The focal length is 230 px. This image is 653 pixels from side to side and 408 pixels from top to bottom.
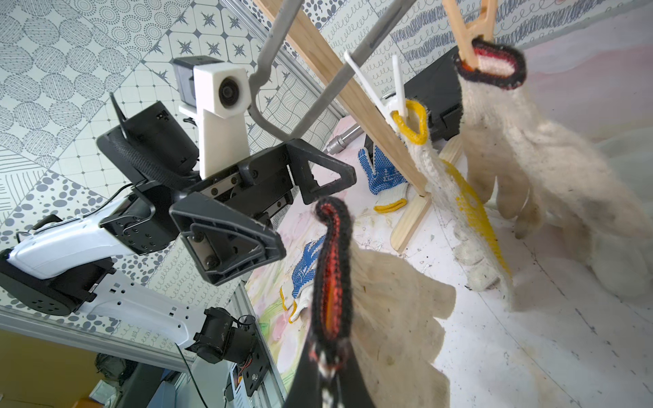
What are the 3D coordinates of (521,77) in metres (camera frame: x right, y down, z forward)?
(0.108, -0.062, 0.124)

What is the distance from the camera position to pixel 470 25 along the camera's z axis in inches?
5.88

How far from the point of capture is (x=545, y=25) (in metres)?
0.40

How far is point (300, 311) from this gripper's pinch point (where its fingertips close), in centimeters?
44.2

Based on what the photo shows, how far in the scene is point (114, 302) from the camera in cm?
39.1

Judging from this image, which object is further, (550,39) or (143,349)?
(143,349)

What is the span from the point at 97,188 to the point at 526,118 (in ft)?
2.93

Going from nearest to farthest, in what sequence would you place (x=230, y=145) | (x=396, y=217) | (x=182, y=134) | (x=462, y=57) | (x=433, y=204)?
(x=462, y=57) < (x=230, y=145) < (x=182, y=134) < (x=433, y=204) < (x=396, y=217)

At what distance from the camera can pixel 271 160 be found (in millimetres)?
218

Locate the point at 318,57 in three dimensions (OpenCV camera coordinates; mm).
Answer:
(-5, -140, 240)

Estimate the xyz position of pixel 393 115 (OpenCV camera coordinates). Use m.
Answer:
(0.061, -0.068, 0.199)

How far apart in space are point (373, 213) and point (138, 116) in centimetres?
40.5

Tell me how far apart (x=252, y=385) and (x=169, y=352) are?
43.6cm

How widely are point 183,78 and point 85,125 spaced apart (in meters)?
0.70

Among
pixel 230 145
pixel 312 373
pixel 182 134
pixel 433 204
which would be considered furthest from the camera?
pixel 433 204

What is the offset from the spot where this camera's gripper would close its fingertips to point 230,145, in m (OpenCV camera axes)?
(-0.081, -0.095, 0.102)

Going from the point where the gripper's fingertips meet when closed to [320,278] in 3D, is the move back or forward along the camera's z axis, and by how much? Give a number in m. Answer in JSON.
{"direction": "back", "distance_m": 0.020}

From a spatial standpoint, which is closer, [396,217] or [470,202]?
[470,202]

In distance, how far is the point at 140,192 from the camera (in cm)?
24.1

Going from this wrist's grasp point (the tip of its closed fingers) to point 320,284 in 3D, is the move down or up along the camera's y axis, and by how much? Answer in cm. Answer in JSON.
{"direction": "up", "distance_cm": 2.5}

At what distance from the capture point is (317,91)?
90.9 cm

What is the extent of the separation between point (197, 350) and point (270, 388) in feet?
0.56

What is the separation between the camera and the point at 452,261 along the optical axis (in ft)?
1.03

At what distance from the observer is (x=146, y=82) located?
660 mm

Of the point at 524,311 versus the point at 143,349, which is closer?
the point at 524,311

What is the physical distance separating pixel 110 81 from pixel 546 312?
0.98 m

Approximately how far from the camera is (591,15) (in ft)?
1.17
